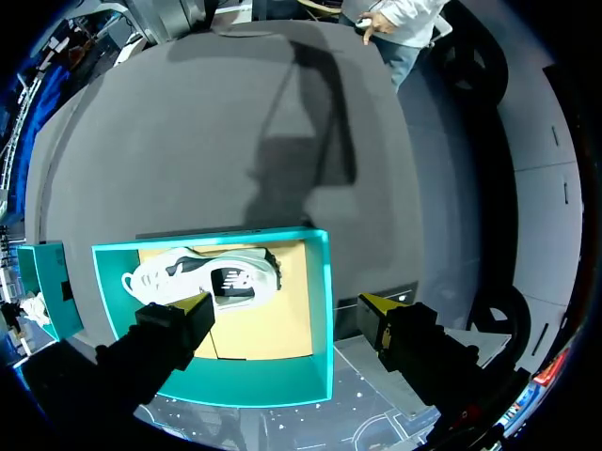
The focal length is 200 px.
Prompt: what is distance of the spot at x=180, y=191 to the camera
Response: I'd estimate 345 millimeters.

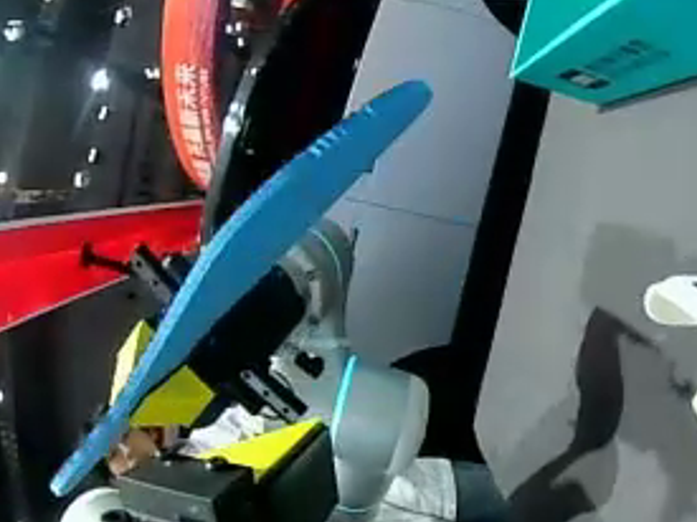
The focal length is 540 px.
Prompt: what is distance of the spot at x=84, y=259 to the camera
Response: I'd estimate 5588 millimeters.

